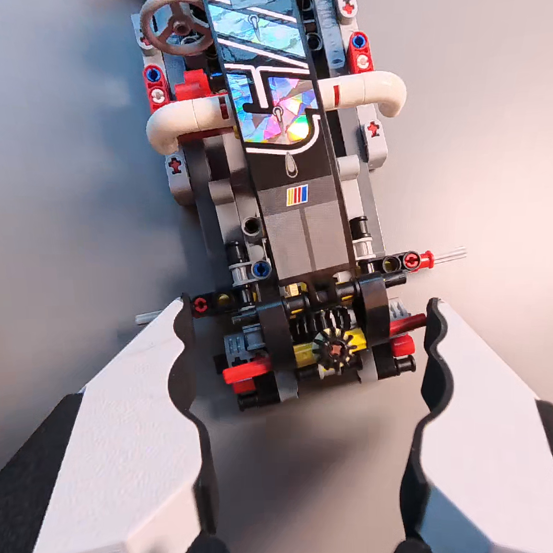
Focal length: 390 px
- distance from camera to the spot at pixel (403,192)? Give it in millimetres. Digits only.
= 180
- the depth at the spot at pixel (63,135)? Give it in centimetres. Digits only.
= 18.5
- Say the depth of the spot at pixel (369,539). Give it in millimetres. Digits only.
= 158
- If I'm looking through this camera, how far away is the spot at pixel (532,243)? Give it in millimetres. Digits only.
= 176
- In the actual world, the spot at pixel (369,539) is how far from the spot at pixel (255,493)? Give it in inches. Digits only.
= 2.2
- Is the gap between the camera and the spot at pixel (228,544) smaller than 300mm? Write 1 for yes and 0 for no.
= 1
